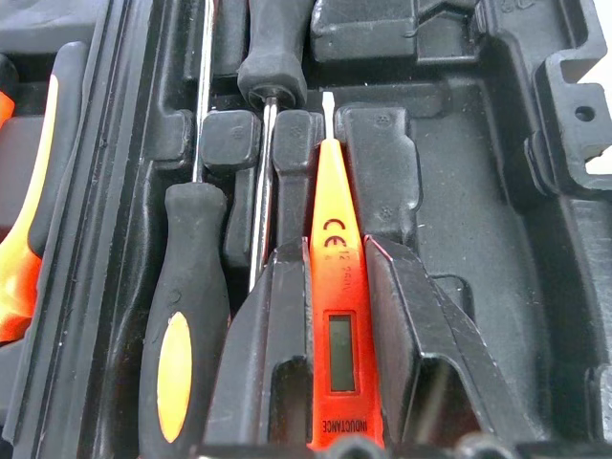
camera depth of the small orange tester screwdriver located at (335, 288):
9.0 cm
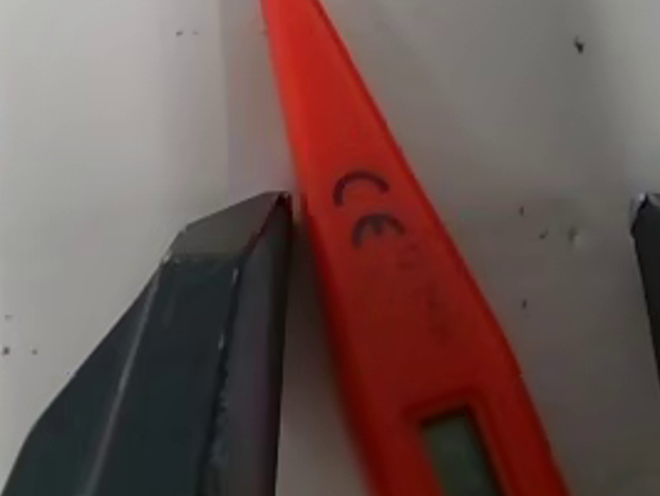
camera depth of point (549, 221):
10.2 cm
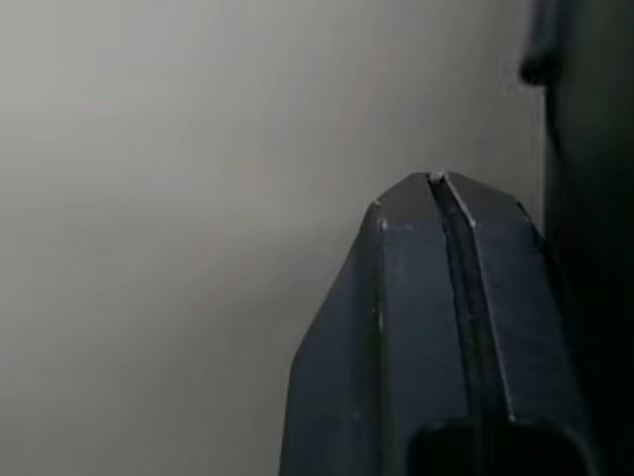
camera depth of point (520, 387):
6.1 cm
